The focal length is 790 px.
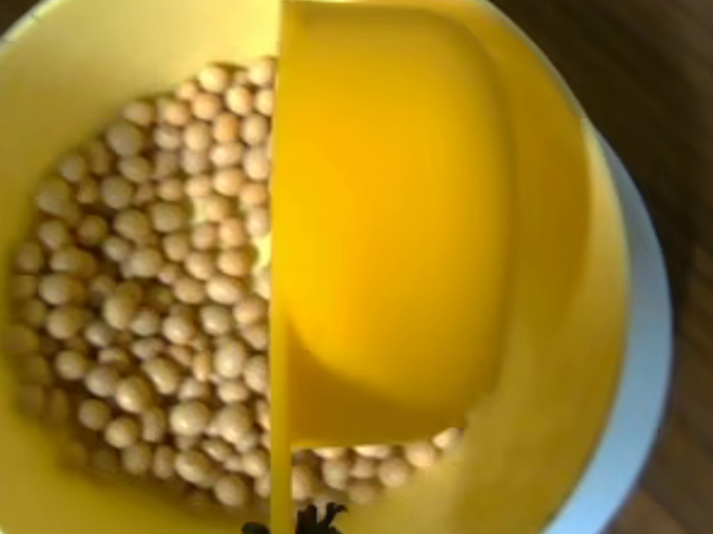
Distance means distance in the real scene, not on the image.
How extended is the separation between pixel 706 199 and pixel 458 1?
0.360 feet

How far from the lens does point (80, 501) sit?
144mm

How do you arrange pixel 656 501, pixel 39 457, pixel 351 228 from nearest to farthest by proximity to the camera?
pixel 351 228, pixel 39 457, pixel 656 501

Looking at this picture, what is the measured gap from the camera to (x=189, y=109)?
16.2 cm

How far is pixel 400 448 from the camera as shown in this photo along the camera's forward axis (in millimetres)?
165

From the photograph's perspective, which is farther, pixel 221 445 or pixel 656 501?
pixel 656 501

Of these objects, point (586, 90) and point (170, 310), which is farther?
point (586, 90)

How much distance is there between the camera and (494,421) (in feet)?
0.509

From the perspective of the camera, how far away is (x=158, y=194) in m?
0.162

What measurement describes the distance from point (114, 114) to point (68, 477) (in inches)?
2.90

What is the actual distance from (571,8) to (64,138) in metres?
0.133

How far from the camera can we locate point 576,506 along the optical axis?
171 mm

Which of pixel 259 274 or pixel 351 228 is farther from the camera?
pixel 259 274

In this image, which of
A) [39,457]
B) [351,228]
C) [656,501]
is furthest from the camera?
[656,501]

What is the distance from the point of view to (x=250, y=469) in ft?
0.514

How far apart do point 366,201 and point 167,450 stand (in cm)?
8.3

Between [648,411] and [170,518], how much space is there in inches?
4.08

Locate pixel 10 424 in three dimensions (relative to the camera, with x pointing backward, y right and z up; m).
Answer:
(-0.142, -0.066, -0.030)

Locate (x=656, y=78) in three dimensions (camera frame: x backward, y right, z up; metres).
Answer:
(-0.211, 0.075, 0.047)

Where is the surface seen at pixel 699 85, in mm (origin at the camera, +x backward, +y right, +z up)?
(-211, 85, 45)

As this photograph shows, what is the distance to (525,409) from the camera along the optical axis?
0.149m

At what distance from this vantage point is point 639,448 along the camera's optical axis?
174 millimetres
